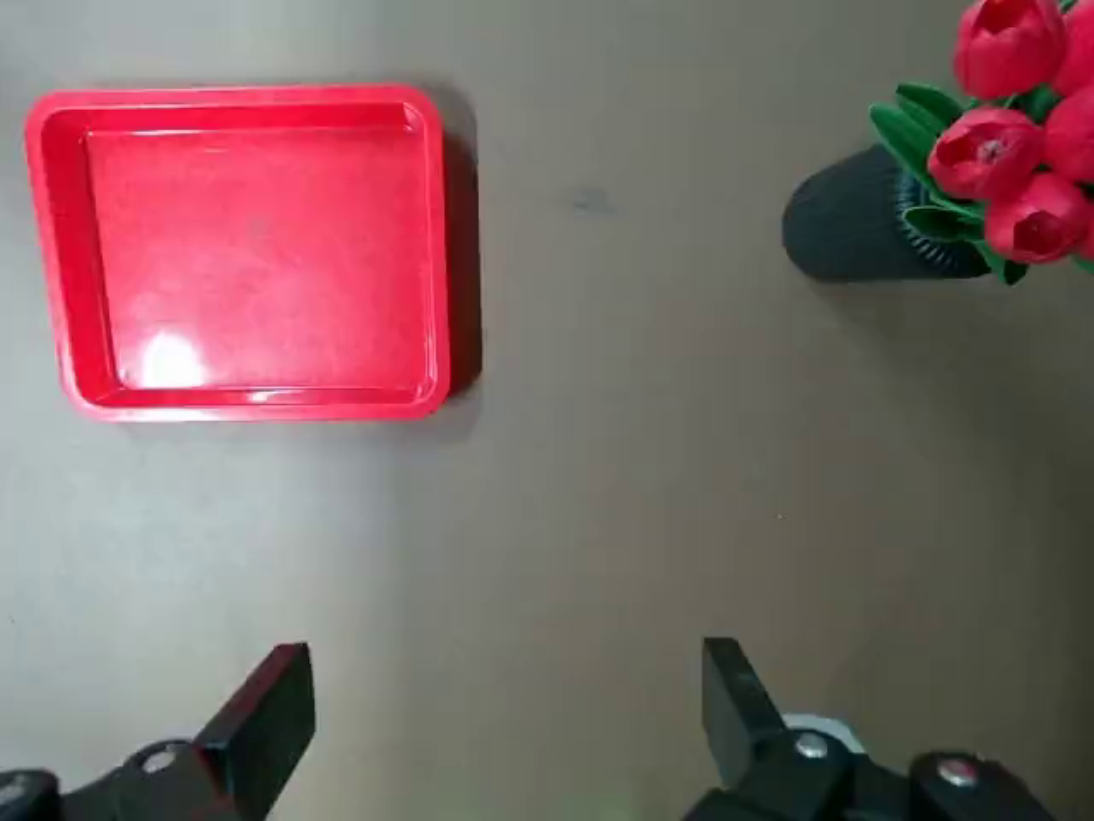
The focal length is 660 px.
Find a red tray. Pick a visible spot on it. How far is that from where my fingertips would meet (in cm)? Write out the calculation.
Where the fingertips would meet: pixel (513, 645), depth ≈ 15.6 cm
Red tray: pixel (245, 238), depth ≈ 55.9 cm
Ahead = object depth - fingertip depth = 55.9 - 15.6 = 40.3 cm
Right of the fingertips ≈ -25.0 cm
Down from the fingertips ≈ -20.3 cm
Straight-line distance = sqrt(ahead^2 + right^2 + down^2) = sqrt(40.3^2 + (-25.0)^2 + (-20.3)^2) = 51.6 cm
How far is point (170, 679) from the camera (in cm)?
63.4
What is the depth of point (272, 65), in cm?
53.5
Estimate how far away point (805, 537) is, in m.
0.596
